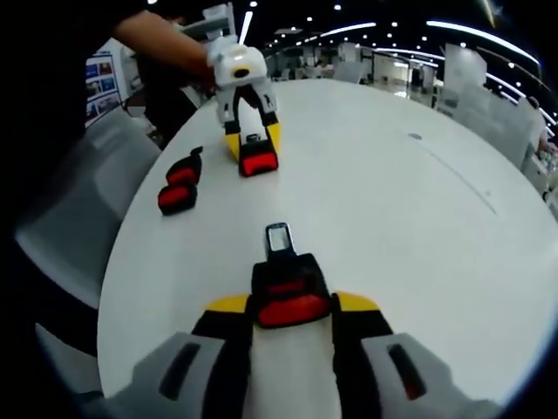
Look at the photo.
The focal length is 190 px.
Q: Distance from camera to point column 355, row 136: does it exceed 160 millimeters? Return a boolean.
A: True
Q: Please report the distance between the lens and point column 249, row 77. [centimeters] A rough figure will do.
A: ~21 centimeters.
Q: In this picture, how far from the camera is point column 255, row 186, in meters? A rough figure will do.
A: ~0.23 meters.
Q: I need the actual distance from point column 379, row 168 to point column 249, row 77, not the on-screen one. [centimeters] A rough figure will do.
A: ~23 centimeters.
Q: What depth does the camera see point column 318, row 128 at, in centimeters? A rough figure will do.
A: ~36 centimeters.
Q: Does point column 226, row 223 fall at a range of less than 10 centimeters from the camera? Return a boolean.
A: False
